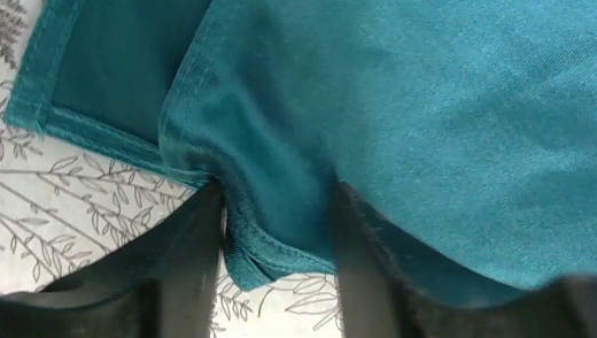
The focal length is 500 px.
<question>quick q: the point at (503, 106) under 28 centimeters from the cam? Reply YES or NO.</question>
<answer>YES</answer>
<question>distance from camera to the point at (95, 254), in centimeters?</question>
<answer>about 15.6 centimeters</answer>
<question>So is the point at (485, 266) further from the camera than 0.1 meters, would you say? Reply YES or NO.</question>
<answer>YES</answer>
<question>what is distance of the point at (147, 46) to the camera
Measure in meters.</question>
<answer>about 0.131 meters</answer>
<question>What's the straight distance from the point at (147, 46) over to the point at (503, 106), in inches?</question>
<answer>about 4.0 inches</answer>
